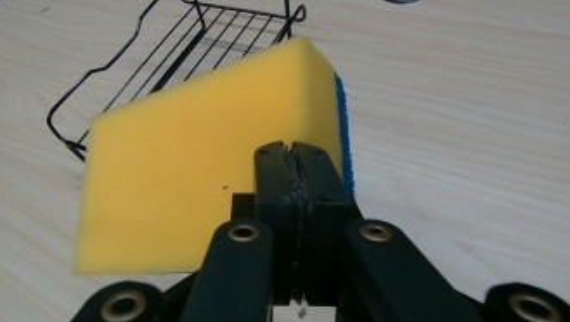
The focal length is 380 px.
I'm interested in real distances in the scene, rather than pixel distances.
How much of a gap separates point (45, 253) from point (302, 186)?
0.920 feet

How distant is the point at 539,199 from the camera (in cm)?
25.8

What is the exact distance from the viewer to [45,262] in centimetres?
27.7

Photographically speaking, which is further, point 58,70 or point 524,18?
point 58,70

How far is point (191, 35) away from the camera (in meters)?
0.41

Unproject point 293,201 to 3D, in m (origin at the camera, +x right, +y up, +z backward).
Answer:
(0.002, -0.008, -0.079)

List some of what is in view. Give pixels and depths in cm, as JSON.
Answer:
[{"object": "basket", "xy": [174, 38], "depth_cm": 41.1}, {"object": "sponge", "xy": [191, 170], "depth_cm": 14.3}]

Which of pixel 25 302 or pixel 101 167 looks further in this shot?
pixel 25 302

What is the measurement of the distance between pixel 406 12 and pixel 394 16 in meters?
0.01

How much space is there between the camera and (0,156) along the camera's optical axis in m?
0.35

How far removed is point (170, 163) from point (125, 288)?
9.8 cm

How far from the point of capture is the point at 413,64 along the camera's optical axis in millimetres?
339

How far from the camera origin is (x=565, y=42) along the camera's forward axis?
1.088 ft

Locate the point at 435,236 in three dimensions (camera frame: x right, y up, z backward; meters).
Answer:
(0.097, -0.049, -0.253)

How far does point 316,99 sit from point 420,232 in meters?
0.16

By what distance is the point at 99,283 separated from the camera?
26.3 centimetres

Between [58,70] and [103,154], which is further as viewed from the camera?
[58,70]

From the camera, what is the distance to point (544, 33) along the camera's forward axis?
0.34 meters
